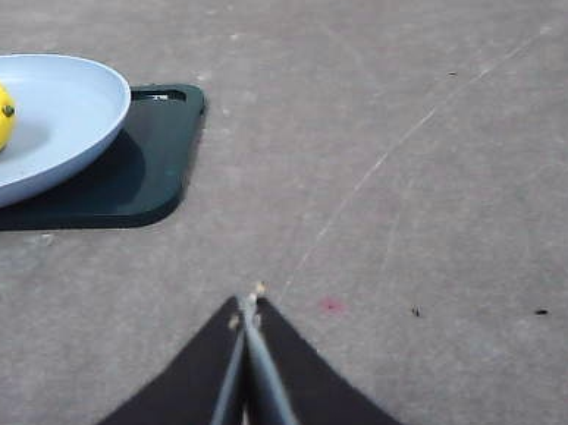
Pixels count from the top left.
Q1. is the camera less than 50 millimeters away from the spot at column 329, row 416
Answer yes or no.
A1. No

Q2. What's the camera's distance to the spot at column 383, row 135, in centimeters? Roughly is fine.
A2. 42 centimeters

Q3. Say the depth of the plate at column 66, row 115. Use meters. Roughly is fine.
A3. 0.44 meters

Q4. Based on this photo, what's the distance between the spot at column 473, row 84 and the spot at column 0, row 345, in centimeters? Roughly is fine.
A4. 35 centimeters

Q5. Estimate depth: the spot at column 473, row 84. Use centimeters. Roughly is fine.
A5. 48 centimeters

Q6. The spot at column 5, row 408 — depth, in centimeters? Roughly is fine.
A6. 26 centimeters

